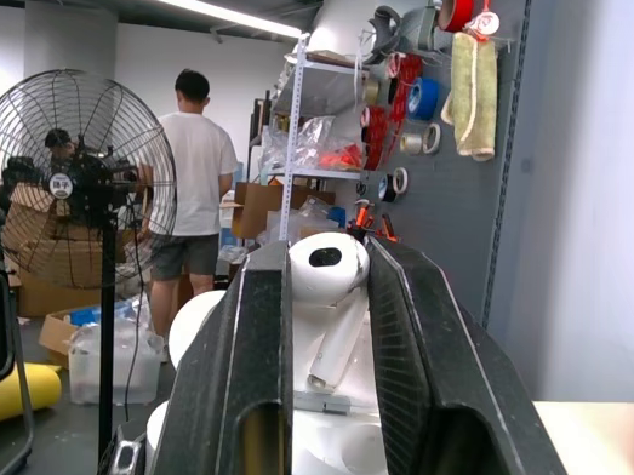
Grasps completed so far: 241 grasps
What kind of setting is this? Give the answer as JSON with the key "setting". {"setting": "indoor workshop or storage area"}
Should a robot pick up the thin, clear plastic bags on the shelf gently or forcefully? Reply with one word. Gently
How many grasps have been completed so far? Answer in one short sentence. So far, 241 grasps have been completed.
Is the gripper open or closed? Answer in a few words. Partly open, around a white object
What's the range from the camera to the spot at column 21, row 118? 98cm.
